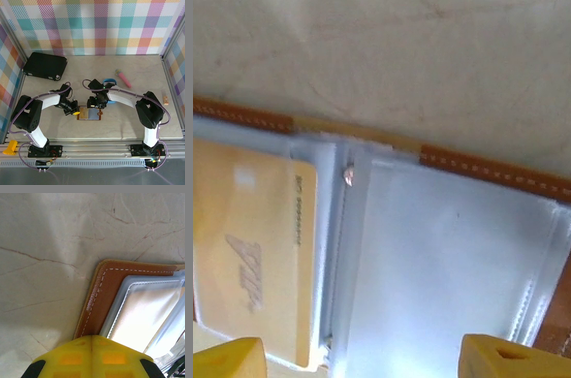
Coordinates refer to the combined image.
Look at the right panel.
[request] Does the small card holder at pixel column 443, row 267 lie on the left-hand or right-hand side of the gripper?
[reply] right
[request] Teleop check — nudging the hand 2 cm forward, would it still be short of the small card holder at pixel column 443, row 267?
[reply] yes
